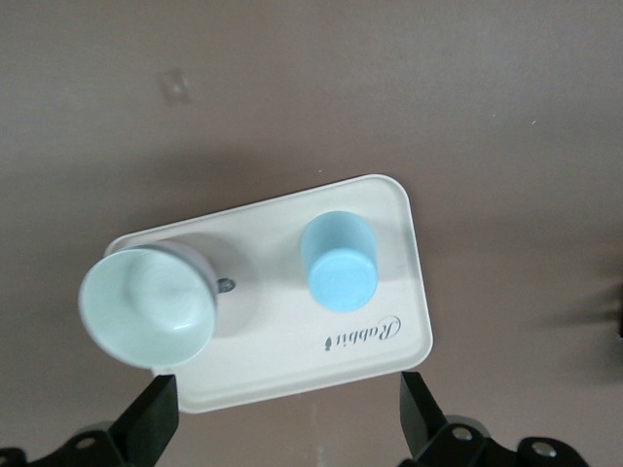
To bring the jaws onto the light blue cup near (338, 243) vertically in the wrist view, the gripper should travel 0.05 metres up.
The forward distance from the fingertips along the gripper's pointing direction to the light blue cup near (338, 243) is 0.13 metres.
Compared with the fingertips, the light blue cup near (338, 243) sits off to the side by 0.03 metres right.
